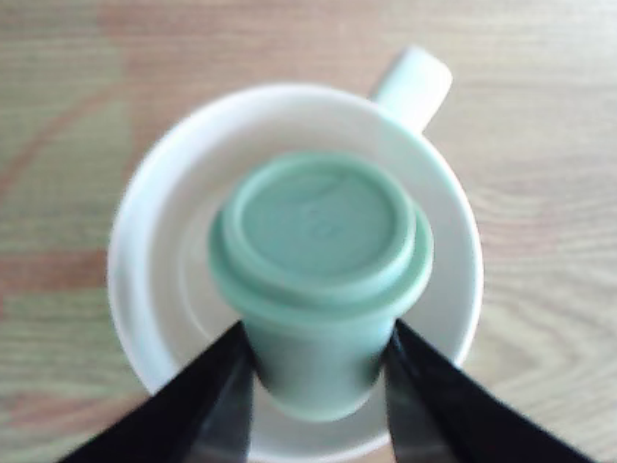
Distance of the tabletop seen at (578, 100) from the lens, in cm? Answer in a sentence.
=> The depth of the tabletop seen at (578, 100) is 24.6 cm.
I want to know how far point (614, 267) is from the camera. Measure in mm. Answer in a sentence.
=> The range from the camera to point (614, 267) is 242 mm.
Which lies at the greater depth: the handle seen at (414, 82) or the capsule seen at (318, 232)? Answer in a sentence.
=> Between the handle seen at (414, 82) and the capsule seen at (318, 232), the object deeper in the scene is the handle.
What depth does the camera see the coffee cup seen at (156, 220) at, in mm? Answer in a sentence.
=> In this image, the depth of the coffee cup seen at (156, 220) is roughly 163 mm.
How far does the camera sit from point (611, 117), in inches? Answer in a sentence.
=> Point (611, 117) appears at a camera distance of 9.7 in.
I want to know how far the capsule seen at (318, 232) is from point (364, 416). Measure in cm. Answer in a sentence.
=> The 3D distance between the capsule seen at (318, 232) and point (364, 416) comes to 7.7 cm.
